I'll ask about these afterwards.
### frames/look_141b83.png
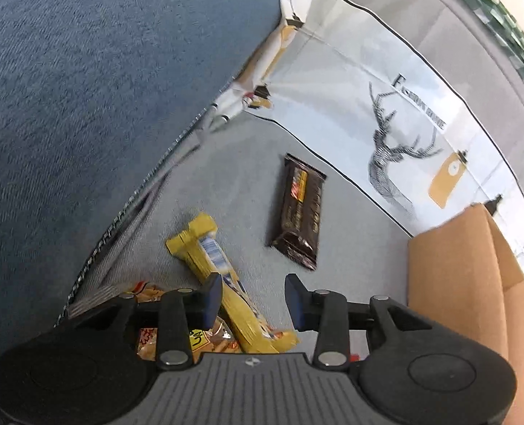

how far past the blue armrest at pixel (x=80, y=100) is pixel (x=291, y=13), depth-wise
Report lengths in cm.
approx. 20.6cm
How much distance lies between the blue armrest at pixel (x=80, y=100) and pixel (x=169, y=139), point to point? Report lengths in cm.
approx. 10.7cm
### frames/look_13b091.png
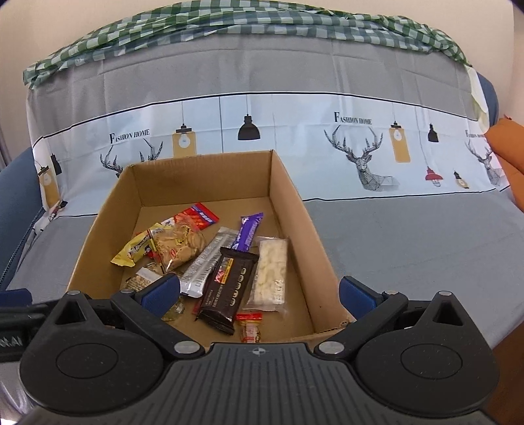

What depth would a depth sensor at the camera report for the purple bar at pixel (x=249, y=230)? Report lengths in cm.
approx. 38.4cm
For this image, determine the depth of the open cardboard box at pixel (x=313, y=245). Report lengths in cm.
approx. 27.0cm
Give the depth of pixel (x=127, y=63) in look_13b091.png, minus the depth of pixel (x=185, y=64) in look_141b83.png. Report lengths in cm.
36.3cm
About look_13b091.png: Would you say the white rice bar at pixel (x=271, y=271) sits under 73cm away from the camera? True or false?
true
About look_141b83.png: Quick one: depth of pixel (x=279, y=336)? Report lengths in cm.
approx. 15.7cm
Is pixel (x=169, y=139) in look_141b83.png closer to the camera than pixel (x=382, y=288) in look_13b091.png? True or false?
true
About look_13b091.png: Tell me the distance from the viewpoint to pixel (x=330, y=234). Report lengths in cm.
approx. 45.6cm
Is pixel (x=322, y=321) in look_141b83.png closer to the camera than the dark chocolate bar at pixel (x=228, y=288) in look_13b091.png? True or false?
true
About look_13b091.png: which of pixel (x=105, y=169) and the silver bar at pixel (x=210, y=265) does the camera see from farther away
pixel (x=105, y=169)
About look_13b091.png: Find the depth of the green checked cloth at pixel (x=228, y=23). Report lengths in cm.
approx. 47.4cm
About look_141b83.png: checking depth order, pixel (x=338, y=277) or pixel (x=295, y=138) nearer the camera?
pixel (x=338, y=277)
